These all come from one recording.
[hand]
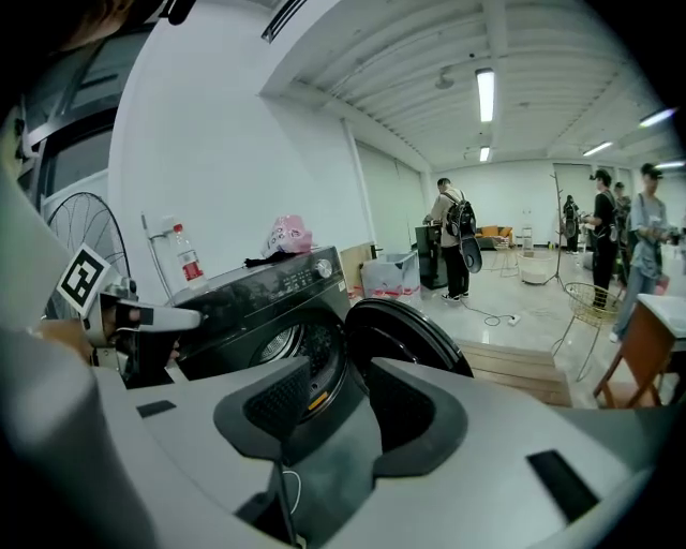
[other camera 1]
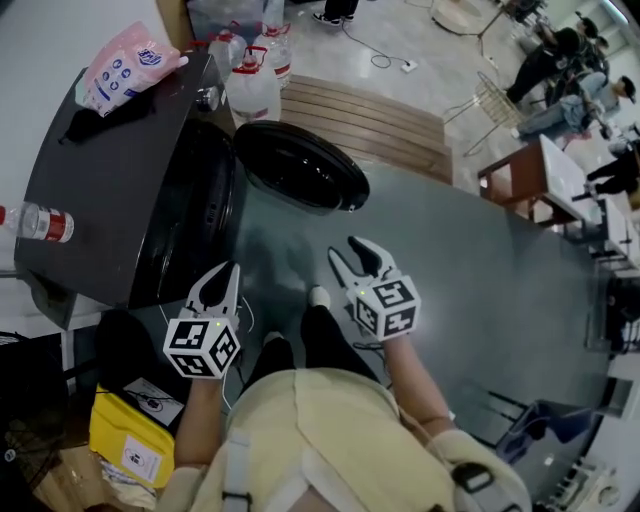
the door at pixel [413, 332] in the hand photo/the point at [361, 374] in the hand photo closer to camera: The door at pixel [413, 332] in the hand photo
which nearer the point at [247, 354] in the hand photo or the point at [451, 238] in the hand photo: The point at [247, 354] in the hand photo
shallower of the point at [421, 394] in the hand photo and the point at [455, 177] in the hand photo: The point at [421, 394] in the hand photo
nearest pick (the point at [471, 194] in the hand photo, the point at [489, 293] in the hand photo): The point at [489, 293] in the hand photo
